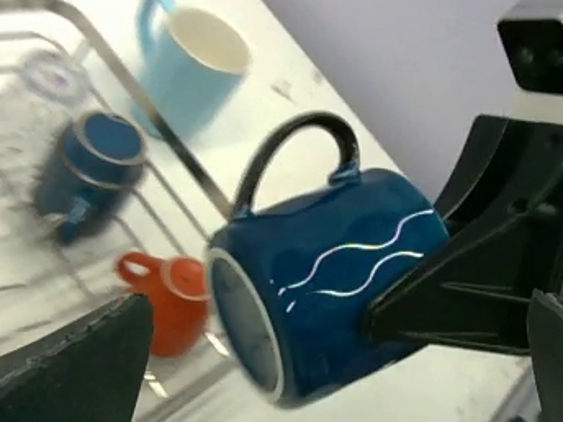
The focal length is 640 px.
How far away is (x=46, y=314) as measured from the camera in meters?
0.474

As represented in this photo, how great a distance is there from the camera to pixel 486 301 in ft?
0.842

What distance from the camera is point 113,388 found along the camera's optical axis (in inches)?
5.22

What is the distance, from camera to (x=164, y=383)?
19.10 inches

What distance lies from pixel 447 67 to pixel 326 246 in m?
0.626

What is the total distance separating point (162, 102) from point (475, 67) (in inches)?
15.94

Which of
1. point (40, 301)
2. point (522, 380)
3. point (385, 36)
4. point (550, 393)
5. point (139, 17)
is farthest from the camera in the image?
point (385, 36)

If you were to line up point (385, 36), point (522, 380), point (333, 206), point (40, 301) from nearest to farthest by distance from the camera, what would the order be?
point (333, 206) < point (40, 301) < point (522, 380) < point (385, 36)

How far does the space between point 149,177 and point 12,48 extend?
6.56 inches

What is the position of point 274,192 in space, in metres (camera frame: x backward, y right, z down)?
(-0.678, -0.006, -0.019)

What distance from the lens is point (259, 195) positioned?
66.3cm

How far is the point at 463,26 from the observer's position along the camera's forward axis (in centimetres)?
78.1

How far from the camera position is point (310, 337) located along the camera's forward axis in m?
0.238

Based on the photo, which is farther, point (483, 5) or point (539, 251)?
point (483, 5)

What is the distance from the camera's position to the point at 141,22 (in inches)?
24.61

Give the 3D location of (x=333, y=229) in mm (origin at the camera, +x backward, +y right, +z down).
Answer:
(-254, 21, 8)

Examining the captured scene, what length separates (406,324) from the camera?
246 millimetres

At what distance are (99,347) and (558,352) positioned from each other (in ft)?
0.289

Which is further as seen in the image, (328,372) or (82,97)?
(82,97)

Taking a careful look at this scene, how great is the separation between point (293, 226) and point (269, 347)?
48mm

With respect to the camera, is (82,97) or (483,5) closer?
(82,97)

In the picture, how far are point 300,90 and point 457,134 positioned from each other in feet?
0.701

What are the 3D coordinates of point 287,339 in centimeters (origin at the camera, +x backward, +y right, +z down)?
(-23.7, 0.3, 4.8)
